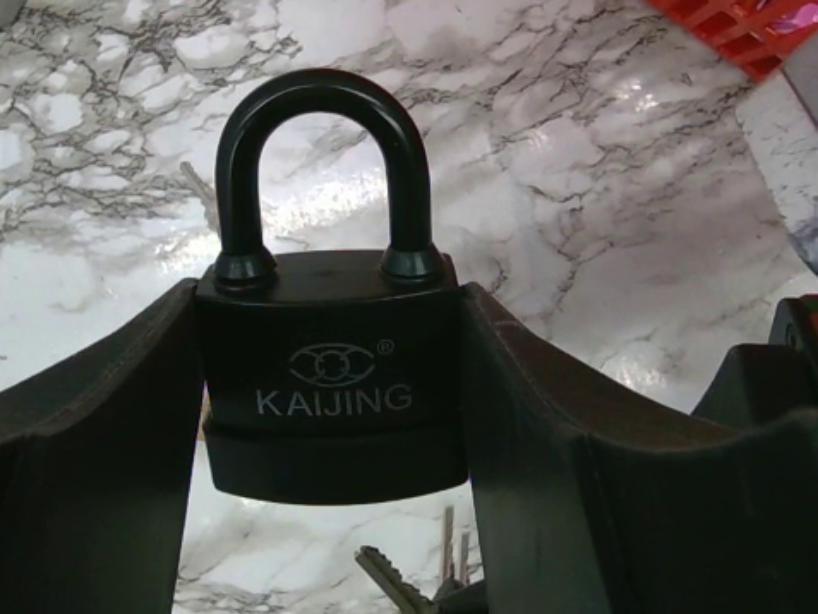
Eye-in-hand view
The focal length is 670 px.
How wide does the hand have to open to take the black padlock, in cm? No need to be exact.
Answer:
5 cm
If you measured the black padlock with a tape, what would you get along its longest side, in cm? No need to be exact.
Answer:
9 cm
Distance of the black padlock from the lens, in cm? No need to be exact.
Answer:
13 cm
